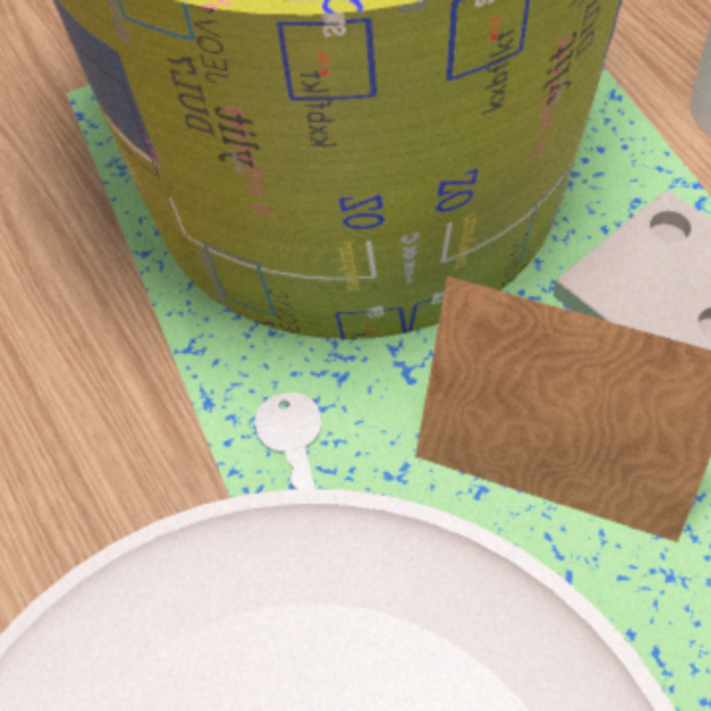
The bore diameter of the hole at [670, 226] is 0.6 in.
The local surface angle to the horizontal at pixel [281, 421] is 0°.
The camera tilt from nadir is 32°.
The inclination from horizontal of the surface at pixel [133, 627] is 25°.
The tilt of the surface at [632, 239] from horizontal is 0°.
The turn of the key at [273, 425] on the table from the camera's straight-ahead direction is 9°.
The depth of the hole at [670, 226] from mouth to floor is 0.3 in.
